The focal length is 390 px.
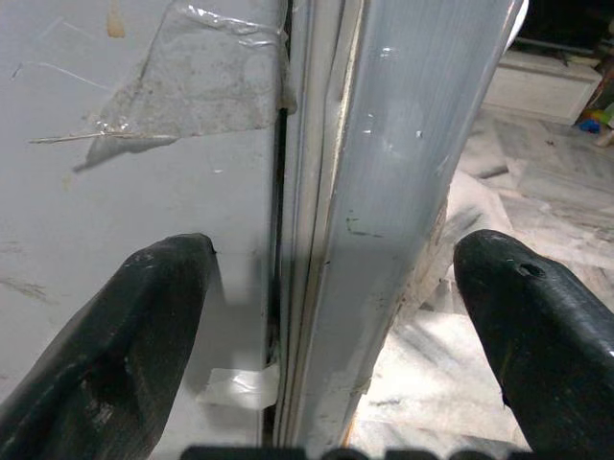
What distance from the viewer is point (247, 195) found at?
0.102 metres

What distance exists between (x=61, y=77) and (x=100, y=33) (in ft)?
0.047

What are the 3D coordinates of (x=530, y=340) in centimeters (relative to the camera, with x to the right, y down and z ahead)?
(3.9, 2.0, 7.0)

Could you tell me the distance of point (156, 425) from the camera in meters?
0.074

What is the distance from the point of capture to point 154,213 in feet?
0.346

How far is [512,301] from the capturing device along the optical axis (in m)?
0.075

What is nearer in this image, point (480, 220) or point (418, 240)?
point (418, 240)

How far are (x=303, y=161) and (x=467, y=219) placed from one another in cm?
136.8

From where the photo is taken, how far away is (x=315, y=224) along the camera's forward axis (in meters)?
0.110

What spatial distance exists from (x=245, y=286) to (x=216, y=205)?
0.095ft

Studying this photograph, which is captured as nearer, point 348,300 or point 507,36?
point 507,36

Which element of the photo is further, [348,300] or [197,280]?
[348,300]

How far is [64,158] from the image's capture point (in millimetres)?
98

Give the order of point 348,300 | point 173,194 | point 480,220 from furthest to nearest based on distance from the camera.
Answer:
1. point 480,220
2. point 348,300
3. point 173,194

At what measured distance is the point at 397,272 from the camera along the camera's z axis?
120 millimetres

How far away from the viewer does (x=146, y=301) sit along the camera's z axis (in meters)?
0.067

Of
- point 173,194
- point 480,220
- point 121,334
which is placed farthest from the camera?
point 480,220

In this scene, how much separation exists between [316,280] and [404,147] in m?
0.049

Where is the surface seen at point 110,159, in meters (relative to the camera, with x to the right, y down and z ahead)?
(-0.050, -0.018, 0.097)

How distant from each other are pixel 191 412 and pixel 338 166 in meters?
0.129

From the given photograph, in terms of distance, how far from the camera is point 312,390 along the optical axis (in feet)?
0.550

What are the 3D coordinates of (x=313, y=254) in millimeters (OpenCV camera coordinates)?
(1, 7, 116)
